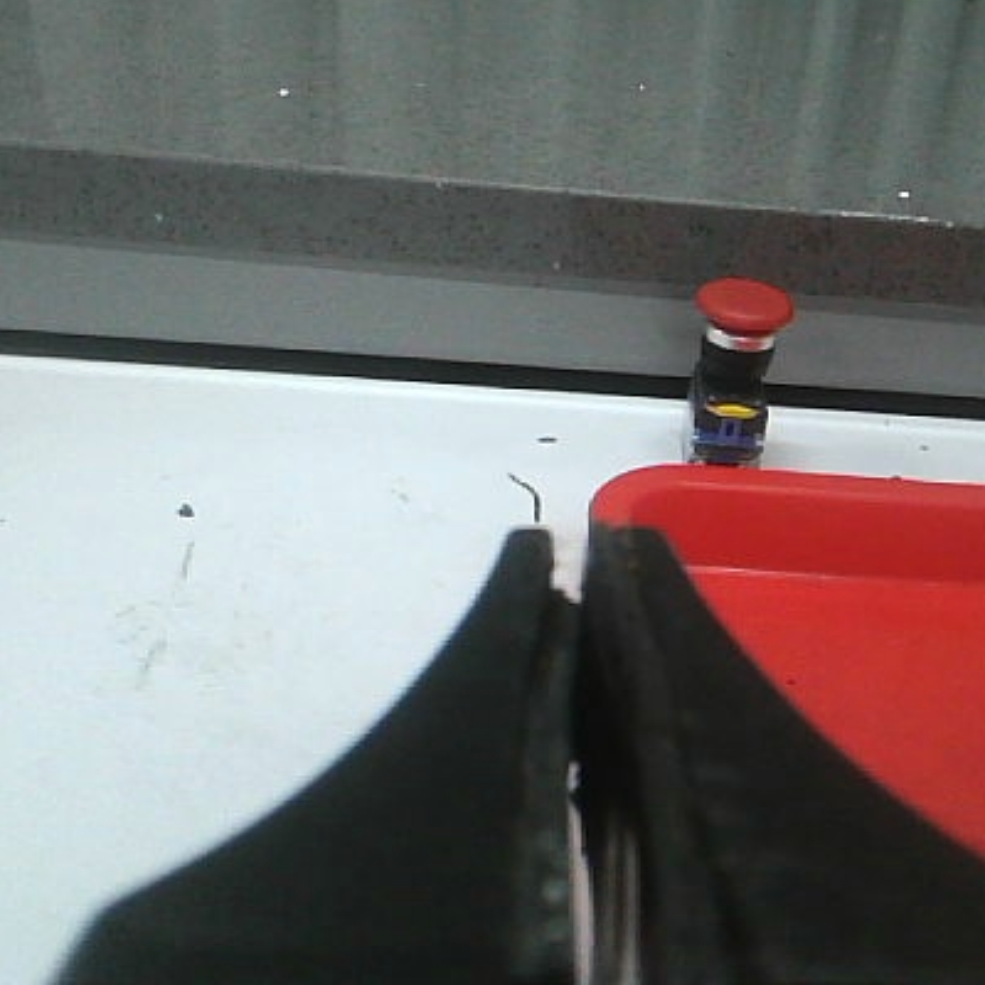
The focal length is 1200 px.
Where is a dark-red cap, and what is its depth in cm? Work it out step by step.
Location: (739, 306)
Opposite edges: (700, 306), (791, 306)
Span in pixels = 791 − 700 = 91 px
True span ≈ 3.6 cm
Distance = focal length × true span / span in pixels = 1200 × 3.6 / 91 = 47.5 cm
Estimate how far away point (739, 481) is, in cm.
43.9
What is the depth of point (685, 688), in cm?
8.7
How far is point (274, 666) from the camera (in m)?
0.376
